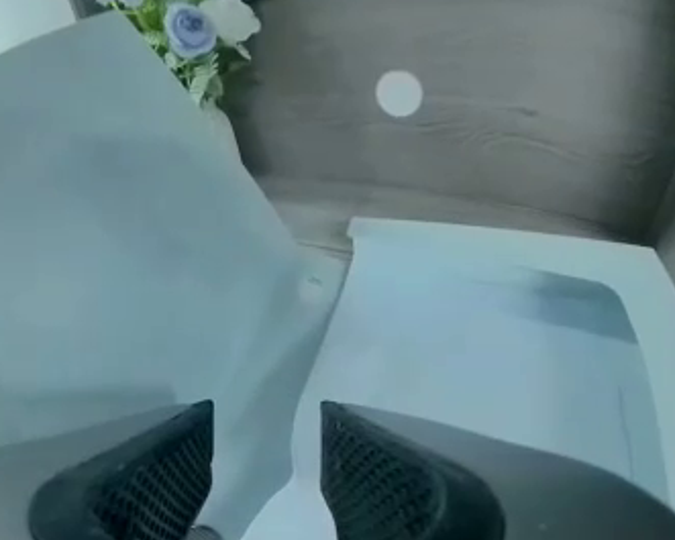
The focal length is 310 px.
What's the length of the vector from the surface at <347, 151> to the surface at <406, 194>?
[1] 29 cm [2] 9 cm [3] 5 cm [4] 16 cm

[2] 9 cm

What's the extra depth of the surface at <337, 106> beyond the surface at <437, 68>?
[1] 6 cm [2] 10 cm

[1] 6 cm

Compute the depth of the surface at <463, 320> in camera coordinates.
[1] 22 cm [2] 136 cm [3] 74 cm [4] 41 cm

[1] 22 cm

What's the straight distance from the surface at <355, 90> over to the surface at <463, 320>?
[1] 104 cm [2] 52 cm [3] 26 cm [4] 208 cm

[3] 26 cm

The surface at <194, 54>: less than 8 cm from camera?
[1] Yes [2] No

[2] No

